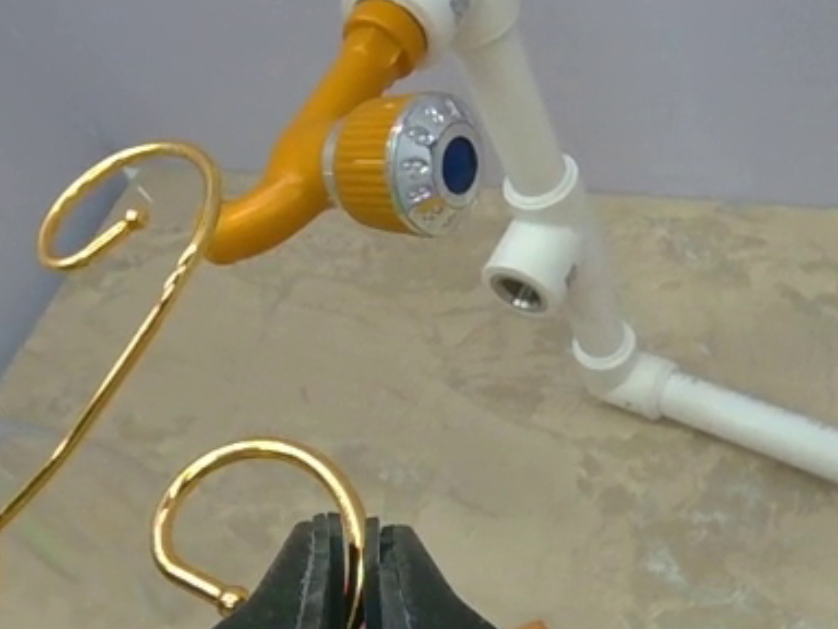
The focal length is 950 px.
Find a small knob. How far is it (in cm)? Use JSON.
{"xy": [402, 162], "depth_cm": 24.5}
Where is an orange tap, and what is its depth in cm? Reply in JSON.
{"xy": [267, 217], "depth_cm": 28.3}
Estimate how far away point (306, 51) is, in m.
0.642
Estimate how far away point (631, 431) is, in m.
0.523
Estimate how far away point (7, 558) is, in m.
0.642
